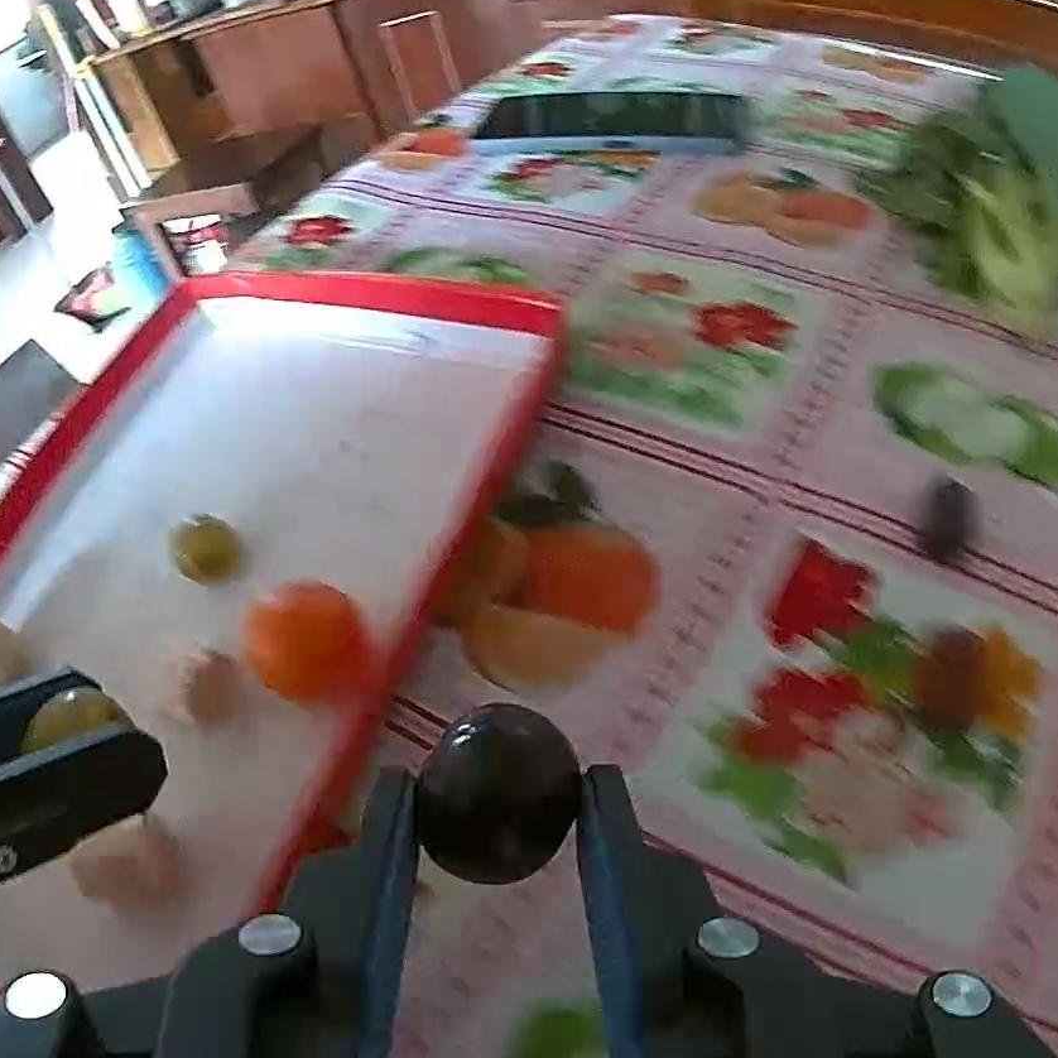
**With the camera as the reference point, is the phone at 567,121 farther or closer than the dark purple fruit at 498,788?
Options: closer | farther**
farther

**Estimate the width of the dark purple fruit at 498,788: is it below 9.6 millimeters?
Options: Yes | No**
No

**Judging by the image, which way, down or up, should the phone go to reach the dark purple fruit at 498,788?
Options: up | down**
down

